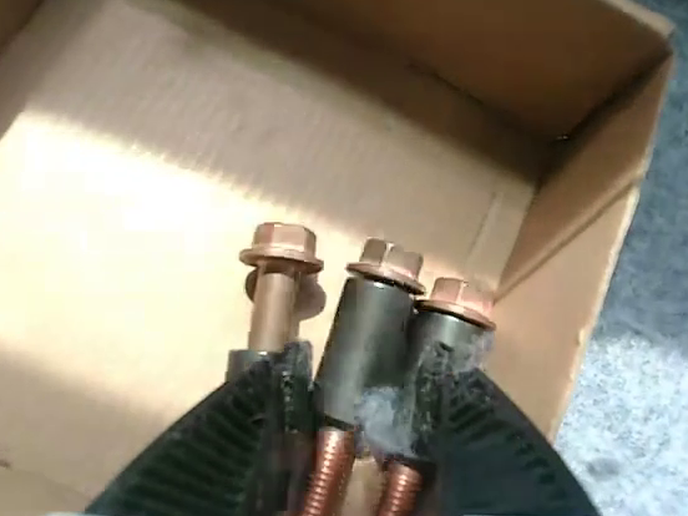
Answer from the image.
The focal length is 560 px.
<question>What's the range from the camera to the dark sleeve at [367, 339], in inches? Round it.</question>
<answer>Roughly 5 in.</answer>
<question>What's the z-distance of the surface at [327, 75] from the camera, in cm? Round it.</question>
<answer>Roughly 16 cm.</answer>
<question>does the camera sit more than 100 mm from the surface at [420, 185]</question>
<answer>Yes.</answer>
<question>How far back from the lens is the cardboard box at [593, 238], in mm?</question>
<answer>Roughly 119 mm.</answer>
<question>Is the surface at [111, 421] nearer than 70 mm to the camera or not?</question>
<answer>No.</answer>
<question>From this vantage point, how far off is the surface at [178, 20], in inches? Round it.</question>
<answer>Roughly 6 in.</answer>
